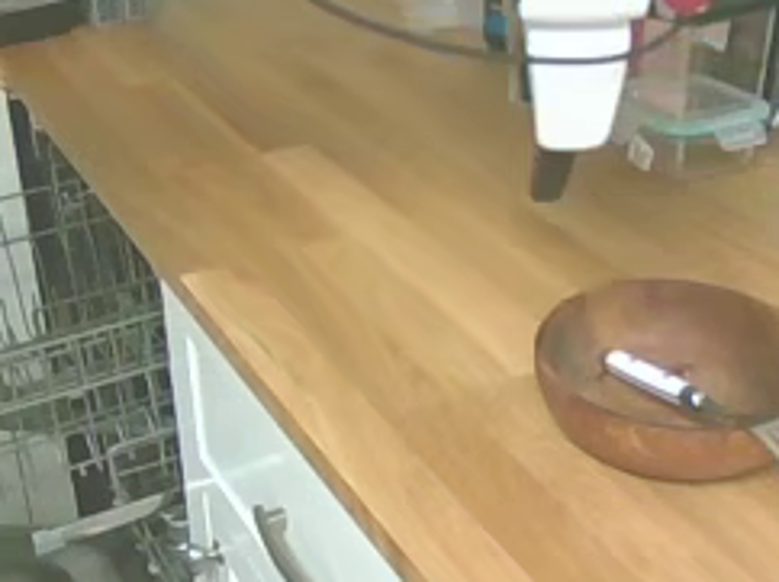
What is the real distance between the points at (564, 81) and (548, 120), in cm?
2.5
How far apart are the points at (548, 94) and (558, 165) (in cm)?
10.7
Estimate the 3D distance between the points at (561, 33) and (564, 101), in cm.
3.5
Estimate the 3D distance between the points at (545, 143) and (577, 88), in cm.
3.8
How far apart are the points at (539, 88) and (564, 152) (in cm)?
9.9
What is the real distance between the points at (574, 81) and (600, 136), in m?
0.039
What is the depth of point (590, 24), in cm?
61.1
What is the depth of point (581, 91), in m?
0.632
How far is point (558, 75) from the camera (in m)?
0.626
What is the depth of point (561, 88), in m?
0.631
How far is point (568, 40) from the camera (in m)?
0.619
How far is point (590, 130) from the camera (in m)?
0.650
